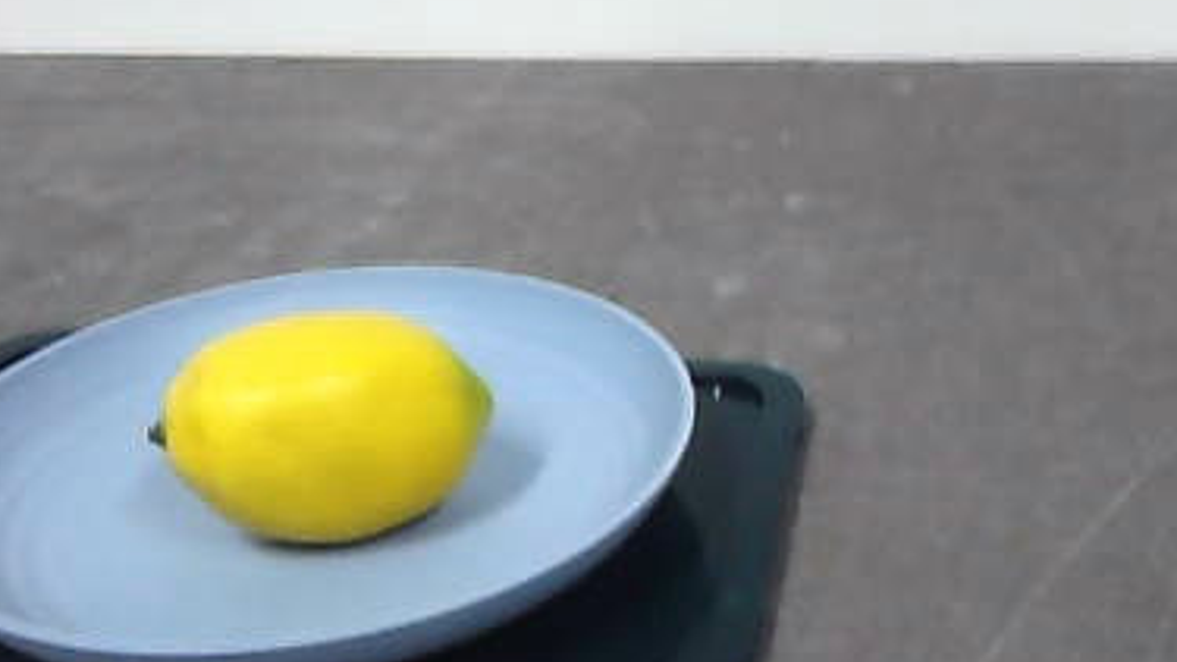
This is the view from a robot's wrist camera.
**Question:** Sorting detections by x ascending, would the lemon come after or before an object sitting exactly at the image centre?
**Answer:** before

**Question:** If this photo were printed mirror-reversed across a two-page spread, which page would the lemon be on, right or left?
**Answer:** right

